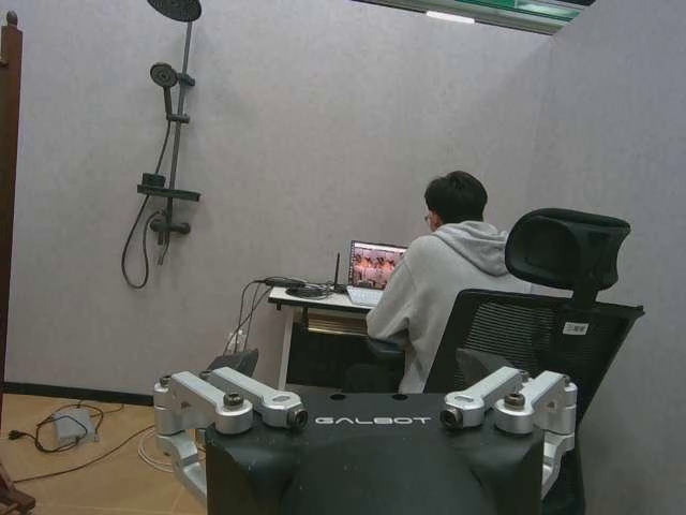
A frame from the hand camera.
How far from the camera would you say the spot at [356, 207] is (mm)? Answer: About 2128mm
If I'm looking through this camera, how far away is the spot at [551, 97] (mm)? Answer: About 2053mm
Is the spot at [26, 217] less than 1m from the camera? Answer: No
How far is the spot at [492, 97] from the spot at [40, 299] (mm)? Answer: About 2491mm
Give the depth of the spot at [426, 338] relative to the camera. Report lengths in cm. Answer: About 117.8cm
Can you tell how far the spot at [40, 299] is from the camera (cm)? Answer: About 206.6cm
